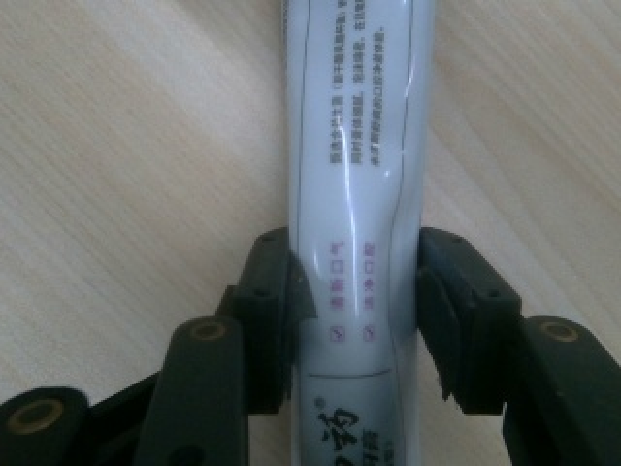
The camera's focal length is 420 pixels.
1. Need depth of the spot at pixel x=486, y=65 from the camera. In inches, please. Reply in plain English.
Depth: 5.0 inches.
2. Is it the white toothpaste tube at x=358, y=146 or the spot at pixel x=10, y=284 that's closer to the camera? Reply in plain English.
The white toothpaste tube at x=358, y=146, I think.
3. Depth of the spot at pixel x=311, y=251 from the viewer? In inches, please. Reply in plain English.
Estimated at 3.2 inches.
4. How distant is the white toothpaste tube at x=358, y=146 from the spot at pixel x=596, y=179? In inches, please. Reply in plain English.
About 3.6 inches, straight-line.
